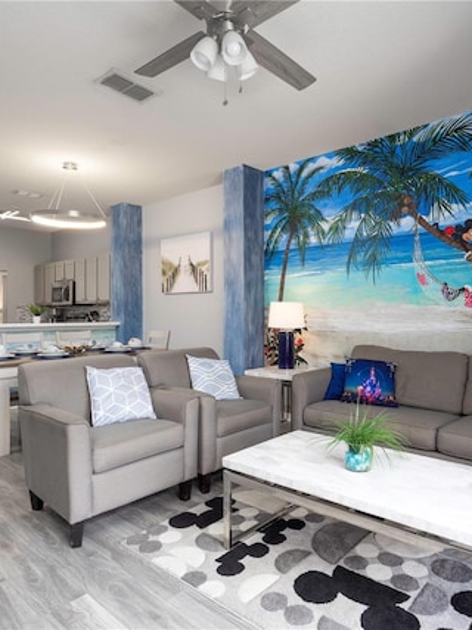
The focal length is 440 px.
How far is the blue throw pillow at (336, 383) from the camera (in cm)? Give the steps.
Endpoints: (340, 362), (333, 400)
True size ≈ 31.0 cm
Size in the image = √((340 − 333)² + (400 − 362)²) = 39 px
Distance from the camera = focal length × true size ÷ size in the image = 440 × 31.0 ÷ 39 = 349.7 cm
